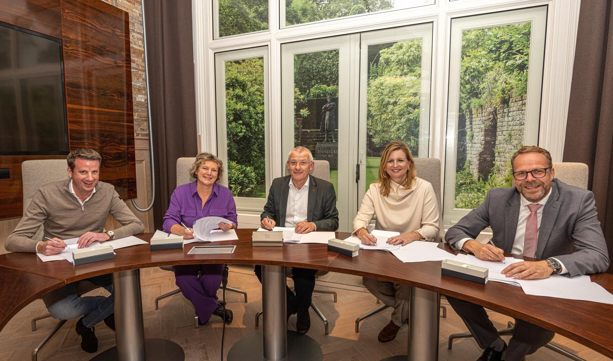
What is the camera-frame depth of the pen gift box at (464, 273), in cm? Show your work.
Edge pixels: (441, 266), (488, 276)
True span parallel to the image plane ≈ 17.3 cm
Span in pixels = √((488 - 441)² + (276 - 266)²) = 48 px
Focal length ≈ 340 px
Distance = focal length × true span / span in pixels = 340 × 17.3 / 48 = 122.5 cm
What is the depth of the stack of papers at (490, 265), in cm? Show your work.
Edge pixels: (455, 255), (522, 260)
True span parallel to the image plane ≈ 26.4 cm
Span in pixels = √((522 - 455)² + (260 - 255)²) = 67 px
Distance = focal length × true span / span in pixels = 340 × 26.4 / 67 = 134.0 cm
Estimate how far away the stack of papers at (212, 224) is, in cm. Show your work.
Edge pixels: (197, 220), (231, 222)
True span parallel to the image plane ≈ 17.9 cm
Span in pixels = √((231 - 197)² + (222 - 220)²) = 34 px
Distance = focal length × true span / span in pixels = 340 × 17.9 / 34 = 179.0 cm
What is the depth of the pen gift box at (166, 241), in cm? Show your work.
Edge pixels: (150, 243), (183, 241)
True span parallel to the image plane ≈ 16.1 cm
Span in pixels = √((183 - 150)² + (243 - 241)²) = 33 px
Distance = focal length × true span / span in pixels = 340 × 16.1 / 33 = 165.9 cm
